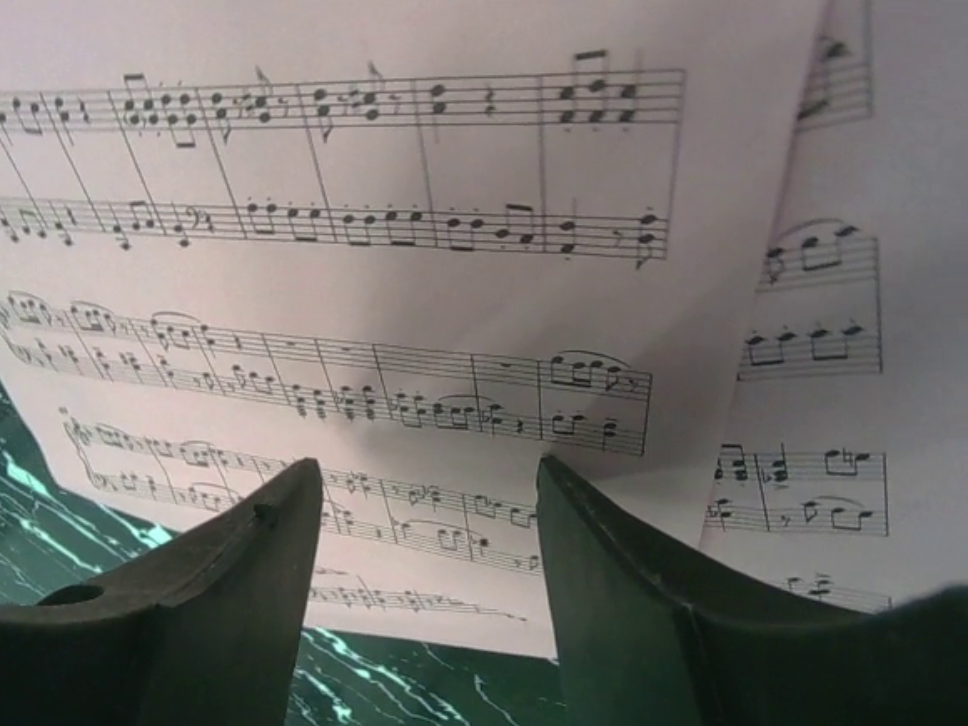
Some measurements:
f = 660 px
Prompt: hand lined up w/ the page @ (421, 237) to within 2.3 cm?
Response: No.

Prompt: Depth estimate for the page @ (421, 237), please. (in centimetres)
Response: Around 12 cm.

